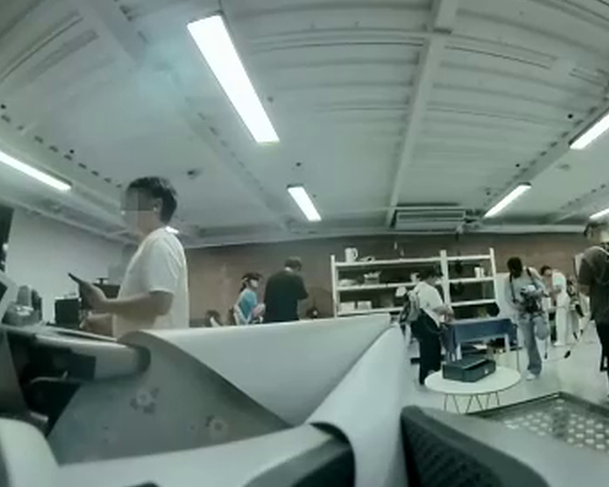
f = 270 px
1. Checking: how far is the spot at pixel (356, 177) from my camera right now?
That's 3.72 meters.
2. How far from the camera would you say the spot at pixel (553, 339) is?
That's 3.33 meters.
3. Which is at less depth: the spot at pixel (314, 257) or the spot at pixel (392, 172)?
The spot at pixel (392, 172) is closer to the camera.
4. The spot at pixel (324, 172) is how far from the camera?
The depth is 3.65 meters.
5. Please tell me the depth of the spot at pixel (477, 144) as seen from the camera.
Depth: 2.63 meters.
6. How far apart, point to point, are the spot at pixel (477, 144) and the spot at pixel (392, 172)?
They're about 1.21 meters apart.
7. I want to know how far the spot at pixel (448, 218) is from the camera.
Maybe 4.29 meters.
